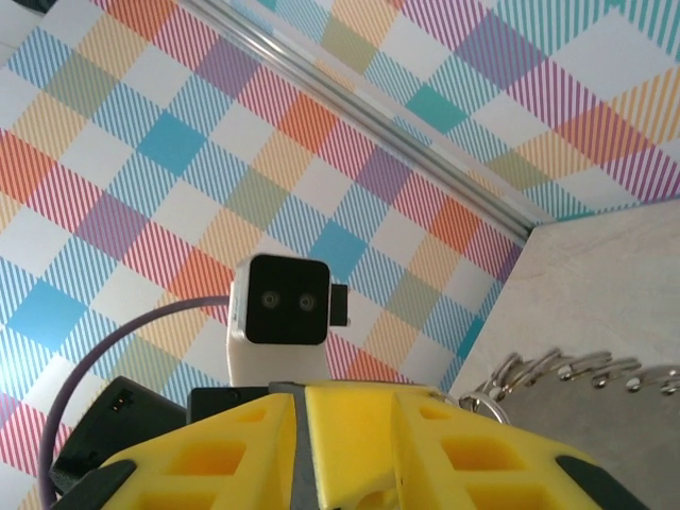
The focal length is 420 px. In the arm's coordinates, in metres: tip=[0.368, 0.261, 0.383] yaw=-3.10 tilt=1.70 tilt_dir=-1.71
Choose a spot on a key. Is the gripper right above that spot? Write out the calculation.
Key: at (356, 447)
Where the gripper would land: below the picture
Error right in the picture ≈ -0.015 m
Error up in the picture ≈ 0.017 m
Picture right, in the arm's axes = (cos(yaw), sin(yaw)) = (cos(-3.10), sin(-3.10)) = (-0.999, -0.042)
Picture up, in the arm's axes = (-sin(yaw), cos(yaw)) = (0.042, -0.999)
Move = error right × picture right + error up × picture up = -0.015 × (-0.999, -0.042) + 0.017 × (0.042, -0.999) = (0.016, -0.016) m
Goal = tip + move = (0.368, 0.261) + (0.016, -0.016) = (0.384, 0.245) m
Length of the move = √(0.016² + (-0.016)²) = 0.023 m
Lined up (within 0.02 m)? 0.023 ≥ 0.02, so no
